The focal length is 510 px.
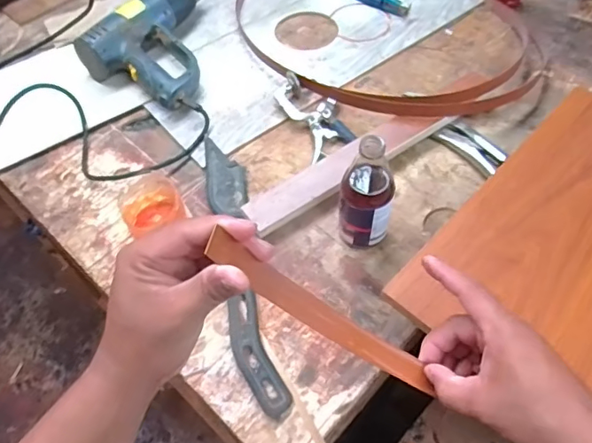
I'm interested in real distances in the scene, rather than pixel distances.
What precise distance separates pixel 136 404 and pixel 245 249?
0.396 ft

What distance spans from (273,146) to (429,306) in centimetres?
35.3

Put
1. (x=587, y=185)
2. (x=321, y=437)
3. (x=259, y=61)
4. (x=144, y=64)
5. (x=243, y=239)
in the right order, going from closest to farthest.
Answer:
(x=243, y=239), (x=321, y=437), (x=587, y=185), (x=144, y=64), (x=259, y=61)

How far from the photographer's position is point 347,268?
63.2 cm

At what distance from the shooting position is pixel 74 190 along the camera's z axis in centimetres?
72.1

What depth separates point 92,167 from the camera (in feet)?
2.442

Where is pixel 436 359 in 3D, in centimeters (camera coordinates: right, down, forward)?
(10.9, 10.7, 39.4)

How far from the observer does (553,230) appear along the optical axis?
55.9cm

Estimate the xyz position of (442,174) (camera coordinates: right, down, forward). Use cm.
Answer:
(20.4, -6.6, 70.8)

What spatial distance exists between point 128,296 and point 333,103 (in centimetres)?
53.8

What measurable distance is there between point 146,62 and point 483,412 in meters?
0.672

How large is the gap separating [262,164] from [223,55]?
0.248 meters

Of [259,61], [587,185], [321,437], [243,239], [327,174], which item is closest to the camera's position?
[243,239]

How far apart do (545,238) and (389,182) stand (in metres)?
0.179

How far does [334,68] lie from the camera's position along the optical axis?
0.830m

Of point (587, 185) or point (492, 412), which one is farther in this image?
point (587, 185)

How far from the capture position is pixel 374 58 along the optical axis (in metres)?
0.850

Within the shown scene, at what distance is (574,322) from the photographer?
497 mm

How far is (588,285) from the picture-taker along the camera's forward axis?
0.522 meters

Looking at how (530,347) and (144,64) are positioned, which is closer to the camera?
(530,347)

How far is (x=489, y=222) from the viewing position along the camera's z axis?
0.566 m

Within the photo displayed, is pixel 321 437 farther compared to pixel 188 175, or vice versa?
pixel 188 175

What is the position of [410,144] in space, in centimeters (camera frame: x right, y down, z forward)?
(16.0, -10.7, 71.1)
